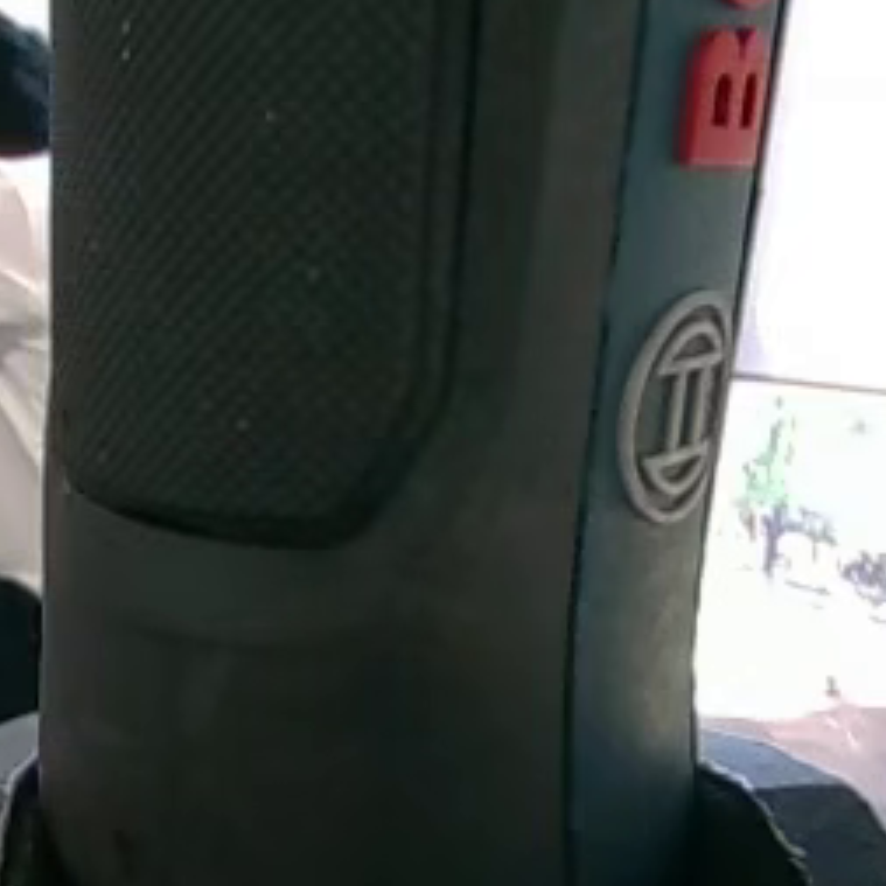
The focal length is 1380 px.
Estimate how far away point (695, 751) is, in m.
0.078
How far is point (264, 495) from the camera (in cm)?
6.4
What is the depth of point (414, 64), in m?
0.057
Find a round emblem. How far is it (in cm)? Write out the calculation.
Position in the image: (677, 393)
Edges: (656, 523), (687, 298)
Span in the image = √((687 − 656)² + (523 − 298)²) = 227 px
Actual span ≈ 1.1 cm
Depth = focal length × actual span / span in the image = 1380 × 1.1 / 227 = 6.7 cm
